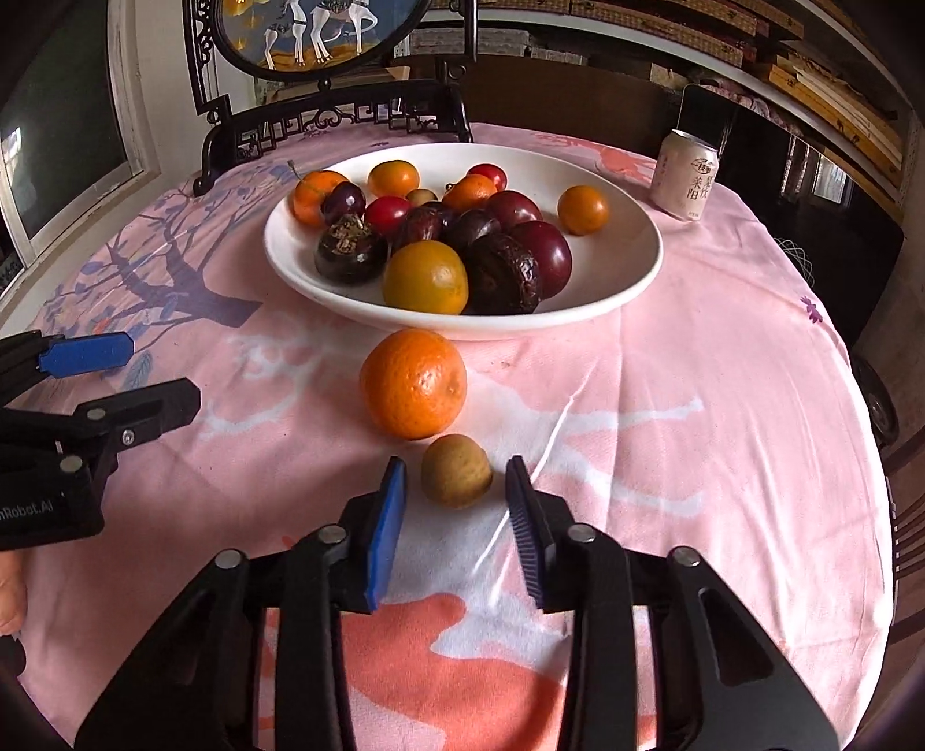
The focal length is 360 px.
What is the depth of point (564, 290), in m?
0.186
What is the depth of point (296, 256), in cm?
18.8
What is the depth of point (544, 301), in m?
0.180
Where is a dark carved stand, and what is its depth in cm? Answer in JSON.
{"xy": [324, 125], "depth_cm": 37.9}
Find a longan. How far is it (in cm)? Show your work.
Location: (457, 471)
Edges: (428, 446), (480, 497)
Span in pixels = √((480 − 428)² + (497 − 446)²) = 73 px
Real span ≈ 2.4 cm
Distance = focal length × real span ÷ span in pixels = 360 × 2.4 ÷ 73 = 11.8 cm
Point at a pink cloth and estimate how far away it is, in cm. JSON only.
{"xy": [665, 376], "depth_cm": 15.8}
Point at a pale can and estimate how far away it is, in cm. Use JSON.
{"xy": [688, 182], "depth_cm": 25.6}
